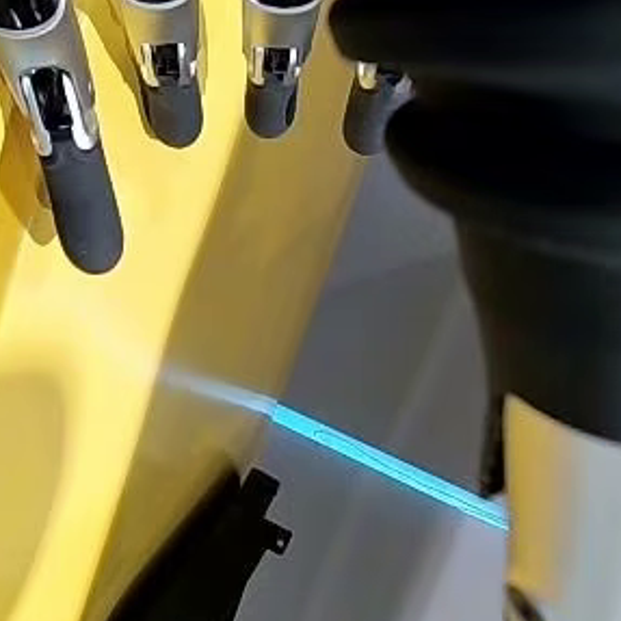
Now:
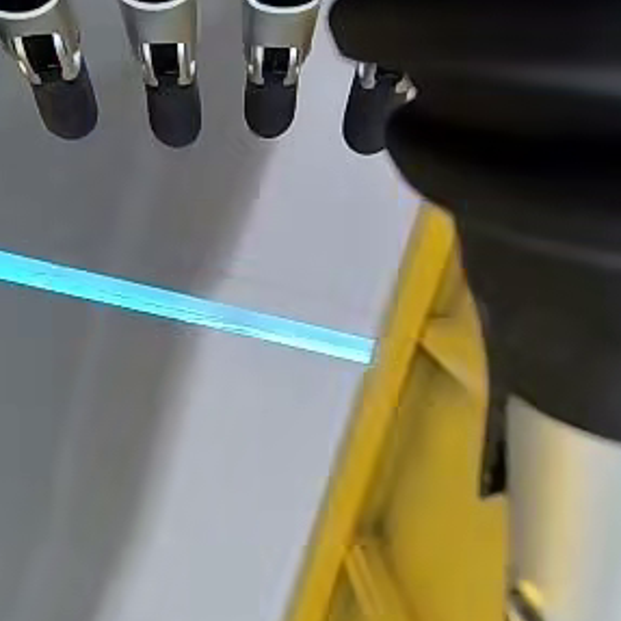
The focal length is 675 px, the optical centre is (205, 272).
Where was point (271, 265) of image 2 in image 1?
hidden
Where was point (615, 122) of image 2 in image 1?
on the gripper
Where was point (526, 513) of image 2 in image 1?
on the gripper
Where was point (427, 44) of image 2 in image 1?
on the gripper
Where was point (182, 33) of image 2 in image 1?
on the gripper
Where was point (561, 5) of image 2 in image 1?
on the gripper
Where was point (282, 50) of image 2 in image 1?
on the gripper
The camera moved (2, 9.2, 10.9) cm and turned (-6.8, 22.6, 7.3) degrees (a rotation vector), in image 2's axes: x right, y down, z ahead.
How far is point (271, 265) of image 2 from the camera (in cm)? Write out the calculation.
Same point in image 1: hidden, so can't triangulate
Depth ≈ 57.2 cm
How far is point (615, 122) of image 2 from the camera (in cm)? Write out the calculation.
Same point in image 1: it moves with the camera, so can't triangulate
Depth ≈ 5.0 cm
